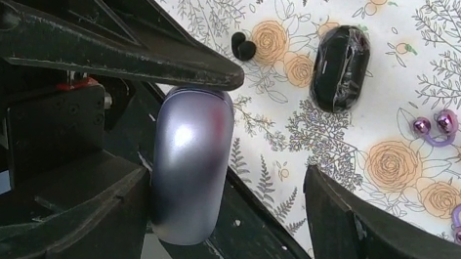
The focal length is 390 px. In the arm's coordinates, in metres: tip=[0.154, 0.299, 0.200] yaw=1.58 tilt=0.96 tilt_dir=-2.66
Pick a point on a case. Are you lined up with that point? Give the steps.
Case: at (193, 164)
Spot straight below the gripper: (228, 177)
Offset right in the image ≈ 0.001 m
Offset up in the image ≈ 0.008 m
Image right, in the arm's axes = (cos(yaw), sin(yaw)) = (cos(1.58), sin(1.58)) = (-0.009, 1.000)
Image up, in the arm's axes = (-sin(yaw), cos(yaw)) = (-1.000, -0.009)
Move = offset right × image right + offset up × image up = 0.001 × (-0.009, 1.000) + 0.008 × (-1.000, -0.009) = (-0.008, 0.001) m
New position = tip + move = (0.154, 0.299) + (-0.008, 0.001) = (0.146, 0.300) m
Length of the move = √((-0.008)² + 0.001²) = 0.008 m
Lined up (within 0.02 m)? 0.008 < 0.02, so yes
